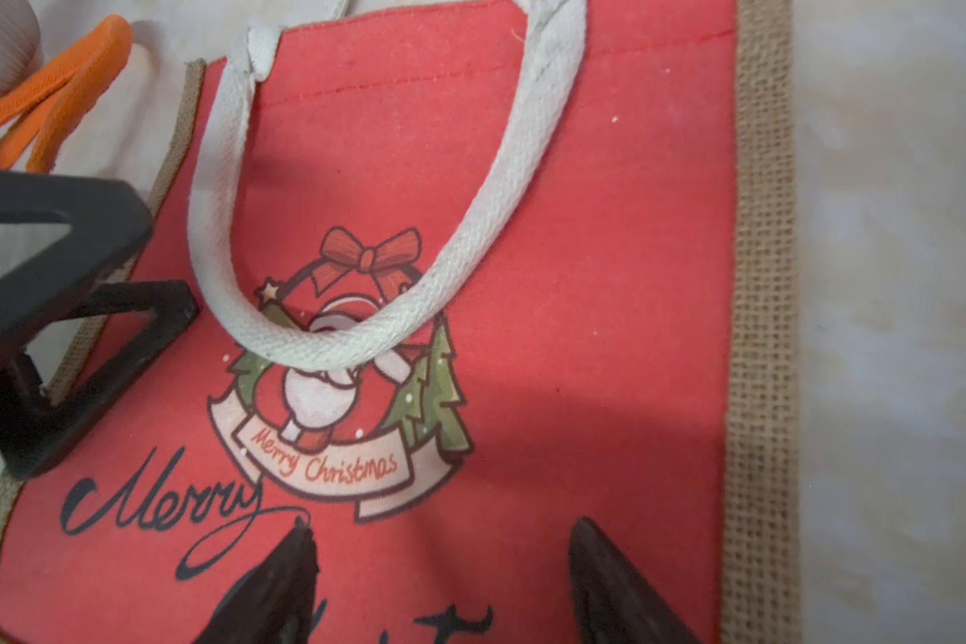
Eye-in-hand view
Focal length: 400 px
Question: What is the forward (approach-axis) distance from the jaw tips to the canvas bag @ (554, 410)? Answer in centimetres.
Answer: 3.0 centimetres ahead.

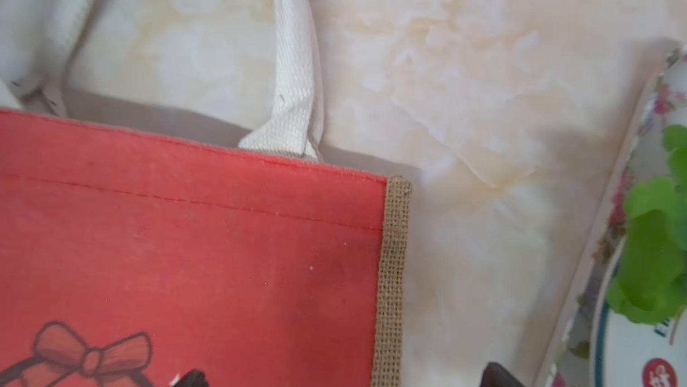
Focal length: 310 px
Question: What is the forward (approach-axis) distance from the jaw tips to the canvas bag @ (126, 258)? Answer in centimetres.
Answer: 4.0 centimetres ahead.

